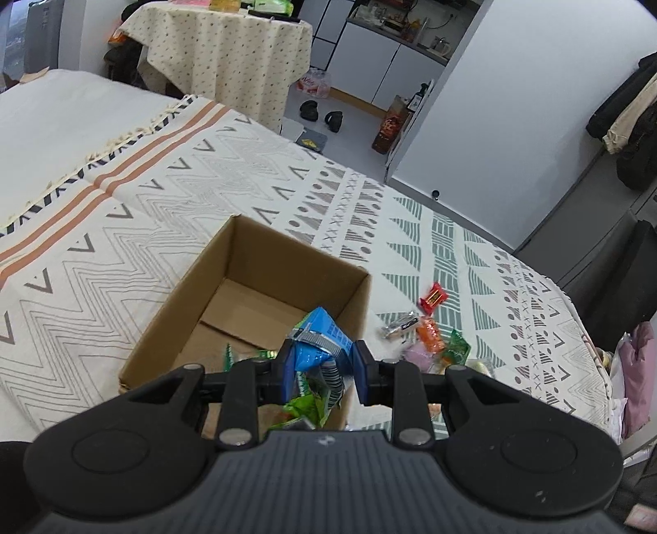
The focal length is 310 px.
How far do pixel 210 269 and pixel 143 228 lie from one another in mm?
174

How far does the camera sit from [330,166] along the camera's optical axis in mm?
637

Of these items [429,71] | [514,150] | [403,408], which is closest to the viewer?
[403,408]

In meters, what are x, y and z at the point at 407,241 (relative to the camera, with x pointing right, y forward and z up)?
(0.156, 0.563, 0.060)

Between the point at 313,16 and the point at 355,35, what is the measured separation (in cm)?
77.5

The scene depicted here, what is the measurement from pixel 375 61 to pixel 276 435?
2.786m

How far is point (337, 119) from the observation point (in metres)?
1.846

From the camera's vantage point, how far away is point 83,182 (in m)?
0.366

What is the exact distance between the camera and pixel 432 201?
1.600 meters

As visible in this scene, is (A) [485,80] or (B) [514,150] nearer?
(A) [485,80]

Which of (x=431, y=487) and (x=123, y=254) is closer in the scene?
(x=431, y=487)

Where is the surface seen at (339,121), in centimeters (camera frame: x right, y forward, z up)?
(9.8, 185.5, 101.2)

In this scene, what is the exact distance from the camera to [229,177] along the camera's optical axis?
0.507 metres

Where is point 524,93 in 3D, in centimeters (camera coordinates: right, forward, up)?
(96.5, 104.8, 86.8)

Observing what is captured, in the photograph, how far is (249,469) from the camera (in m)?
0.049

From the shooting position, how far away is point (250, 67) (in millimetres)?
676

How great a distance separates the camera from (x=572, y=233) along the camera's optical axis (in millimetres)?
1181

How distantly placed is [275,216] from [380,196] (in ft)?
0.830

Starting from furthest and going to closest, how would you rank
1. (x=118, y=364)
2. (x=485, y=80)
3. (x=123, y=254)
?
(x=485, y=80), (x=123, y=254), (x=118, y=364)

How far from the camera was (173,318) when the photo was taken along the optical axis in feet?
0.751

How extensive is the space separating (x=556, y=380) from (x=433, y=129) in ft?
4.272

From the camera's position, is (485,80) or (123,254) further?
(485,80)

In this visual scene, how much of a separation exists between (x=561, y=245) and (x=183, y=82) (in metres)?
1.781
